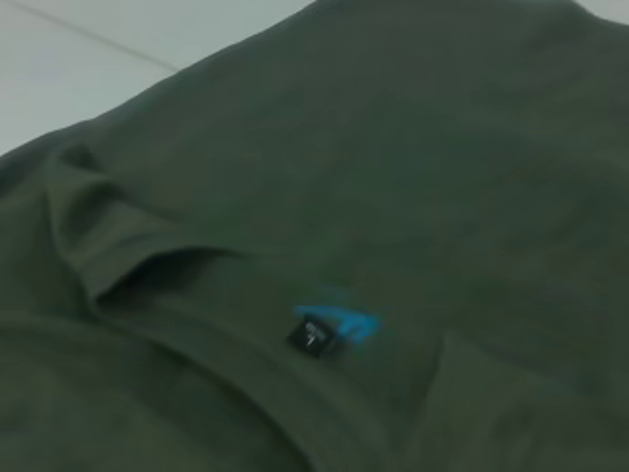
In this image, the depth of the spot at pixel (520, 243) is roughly 47.5 centimetres.
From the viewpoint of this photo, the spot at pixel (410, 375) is 42.0 centimetres away.
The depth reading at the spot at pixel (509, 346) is 42.7 centimetres.
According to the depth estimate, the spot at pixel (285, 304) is 46.2 centimetres from the camera.
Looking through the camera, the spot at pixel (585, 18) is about 62.5 centimetres away.
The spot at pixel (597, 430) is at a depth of 38.8 centimetres.
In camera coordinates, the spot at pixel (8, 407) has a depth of 43.1 centimetres.
